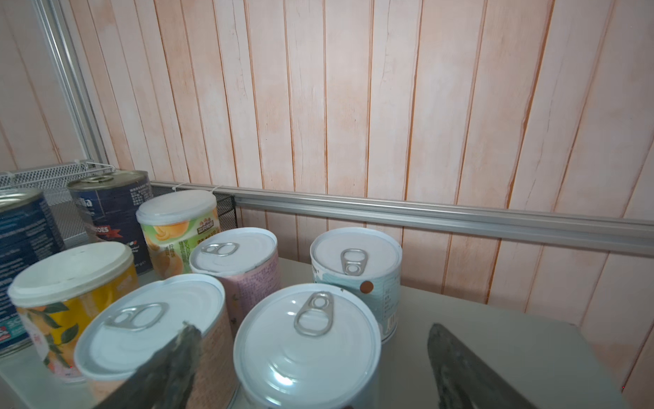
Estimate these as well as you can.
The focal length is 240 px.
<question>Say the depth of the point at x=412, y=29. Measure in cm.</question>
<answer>33</answer>
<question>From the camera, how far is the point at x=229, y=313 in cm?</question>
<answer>18</answer>
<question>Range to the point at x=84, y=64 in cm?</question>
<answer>53</answer>
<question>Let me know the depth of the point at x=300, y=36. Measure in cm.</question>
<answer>38</answer>
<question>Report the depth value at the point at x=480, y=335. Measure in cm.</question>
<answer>20</answer>
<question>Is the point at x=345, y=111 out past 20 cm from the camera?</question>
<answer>yep</answer>
